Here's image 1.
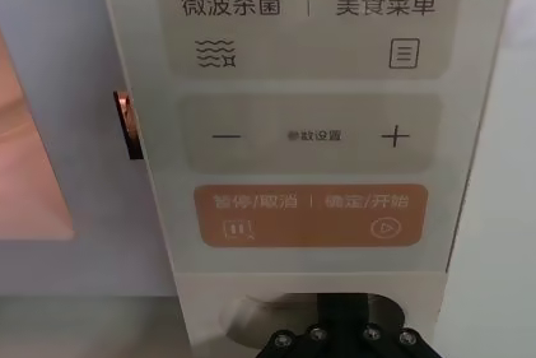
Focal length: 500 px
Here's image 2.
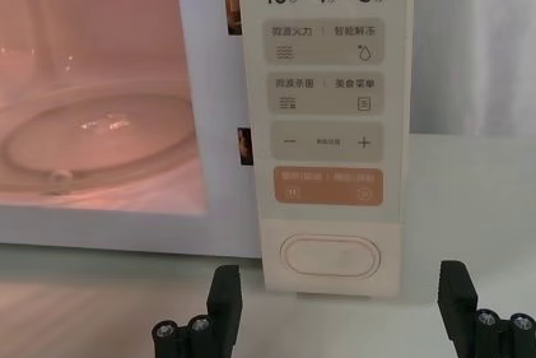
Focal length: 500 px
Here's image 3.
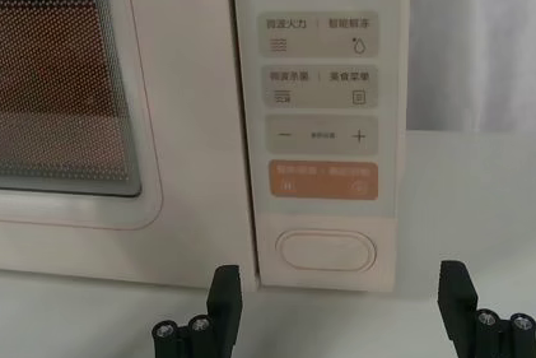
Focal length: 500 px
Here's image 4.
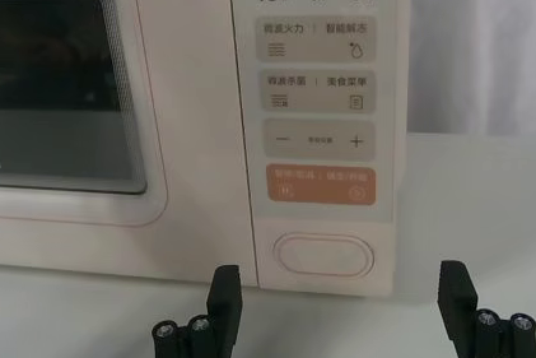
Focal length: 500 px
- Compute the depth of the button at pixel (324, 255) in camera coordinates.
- approx. 28.9 cm
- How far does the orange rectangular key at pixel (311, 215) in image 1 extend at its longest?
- approx. 5.9 cm
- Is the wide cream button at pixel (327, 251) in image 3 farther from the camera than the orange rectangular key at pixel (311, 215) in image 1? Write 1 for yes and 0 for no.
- 1
